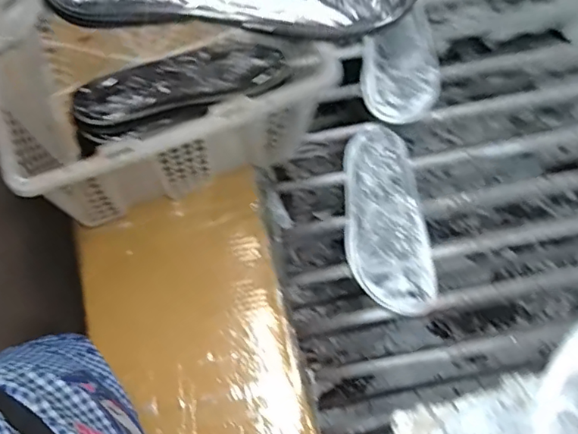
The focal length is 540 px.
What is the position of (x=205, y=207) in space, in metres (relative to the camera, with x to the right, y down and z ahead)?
(-0.107, -0.009, 0.676)

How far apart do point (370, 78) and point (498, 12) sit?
48.4cm

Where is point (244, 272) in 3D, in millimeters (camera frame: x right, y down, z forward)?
(-57, 69, 652)

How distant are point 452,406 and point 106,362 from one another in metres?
0.382

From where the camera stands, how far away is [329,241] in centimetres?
72.0

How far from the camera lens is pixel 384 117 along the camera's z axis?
79.0 centimetres

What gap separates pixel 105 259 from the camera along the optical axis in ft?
2.117

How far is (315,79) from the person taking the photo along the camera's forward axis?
1.813 ft

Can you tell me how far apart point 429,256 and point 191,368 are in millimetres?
326

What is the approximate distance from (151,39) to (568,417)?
2.260 ft

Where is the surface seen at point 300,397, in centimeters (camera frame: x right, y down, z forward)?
(1.2, 20.6, 58.9)

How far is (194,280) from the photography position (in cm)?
64.7

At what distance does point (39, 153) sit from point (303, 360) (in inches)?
15.19

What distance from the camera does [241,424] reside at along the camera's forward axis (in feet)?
1.862

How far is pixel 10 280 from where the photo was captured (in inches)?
59.03

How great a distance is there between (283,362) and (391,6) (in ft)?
1.220

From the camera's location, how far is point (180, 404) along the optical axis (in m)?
0.575

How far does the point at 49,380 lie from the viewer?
1.256ft
